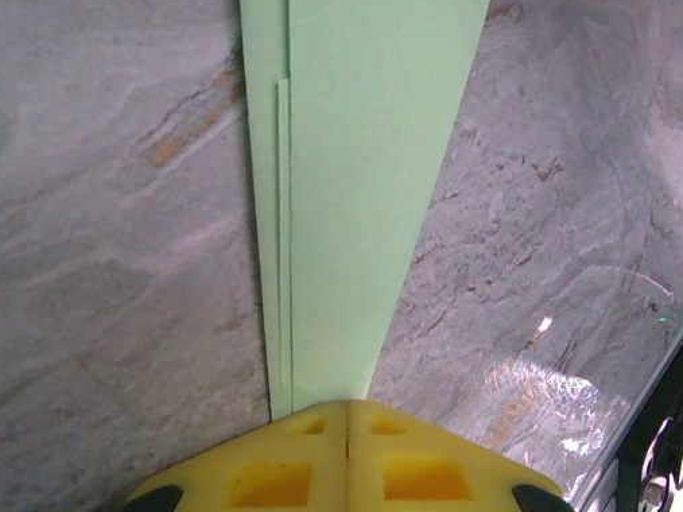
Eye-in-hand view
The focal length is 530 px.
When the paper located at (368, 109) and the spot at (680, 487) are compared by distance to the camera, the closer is the paper located at (368, 109).
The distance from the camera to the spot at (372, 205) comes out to 8.5 centimetres.
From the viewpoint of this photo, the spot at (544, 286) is 14.2 centimetres away.
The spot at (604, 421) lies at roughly 21.6 centimetres from the camera.
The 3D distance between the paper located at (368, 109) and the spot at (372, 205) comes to 1.5 centimetres.
